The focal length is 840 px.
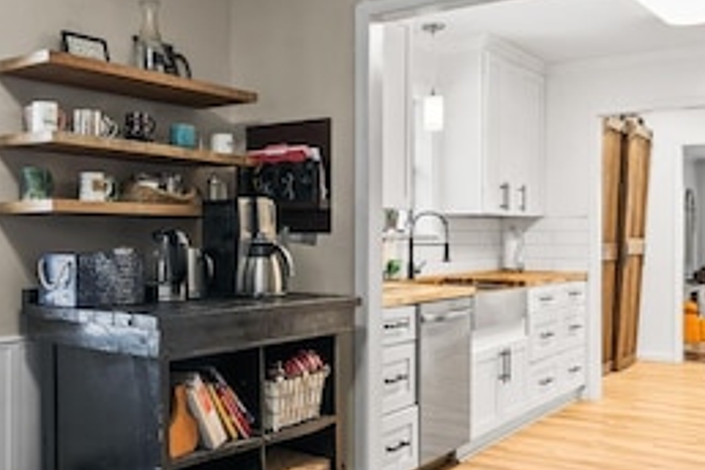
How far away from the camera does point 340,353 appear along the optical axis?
11.6 feet

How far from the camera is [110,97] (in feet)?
10.7

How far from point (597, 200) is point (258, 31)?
3734mm

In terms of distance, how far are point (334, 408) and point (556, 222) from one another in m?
4.02

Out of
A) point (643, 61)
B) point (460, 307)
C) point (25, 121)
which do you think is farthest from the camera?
point (643, 61)

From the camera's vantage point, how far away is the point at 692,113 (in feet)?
26.5

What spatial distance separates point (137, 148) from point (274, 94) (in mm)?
957

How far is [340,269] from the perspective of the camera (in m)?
3.65

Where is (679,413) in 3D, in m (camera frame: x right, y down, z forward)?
(2.07, 1.17, 6.03)

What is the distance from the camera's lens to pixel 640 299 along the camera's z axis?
8.24 metres

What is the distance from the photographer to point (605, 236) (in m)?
7.24

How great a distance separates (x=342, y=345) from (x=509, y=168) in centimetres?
309

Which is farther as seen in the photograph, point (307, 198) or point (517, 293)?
point (517, 293)

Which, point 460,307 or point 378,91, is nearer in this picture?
point 378,91

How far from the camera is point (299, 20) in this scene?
3.76 meters

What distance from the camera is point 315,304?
3217 millimetres

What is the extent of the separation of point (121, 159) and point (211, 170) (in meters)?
0.57

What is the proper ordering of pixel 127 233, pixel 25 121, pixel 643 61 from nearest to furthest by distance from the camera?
pixel 25 121 < pixel 127 233 < pixel 643 61

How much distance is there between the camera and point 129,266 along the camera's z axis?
2.92 m

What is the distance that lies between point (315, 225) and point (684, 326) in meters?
5.76

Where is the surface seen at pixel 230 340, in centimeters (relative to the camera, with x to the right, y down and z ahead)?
(-42, 35, 281)

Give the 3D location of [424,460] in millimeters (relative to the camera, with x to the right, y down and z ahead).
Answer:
(325, 1105, 4283)

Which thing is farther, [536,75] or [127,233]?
[536,75]
